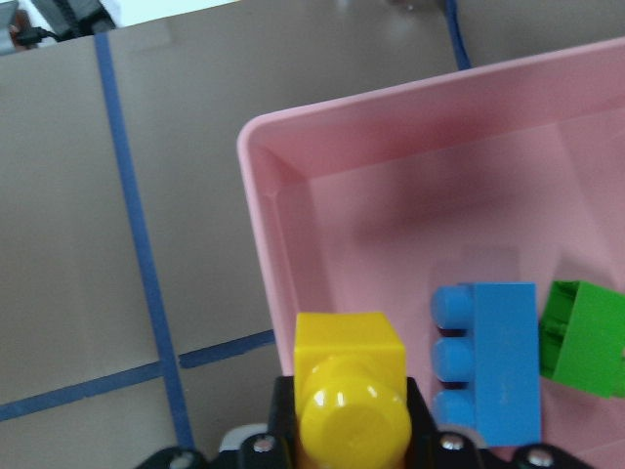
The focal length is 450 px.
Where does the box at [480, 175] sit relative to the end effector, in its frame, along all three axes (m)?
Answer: right by 0.101m / up by 0.082m / forward by 0.165m
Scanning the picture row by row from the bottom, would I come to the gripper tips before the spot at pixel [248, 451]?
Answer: no
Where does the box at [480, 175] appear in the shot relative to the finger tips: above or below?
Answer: above
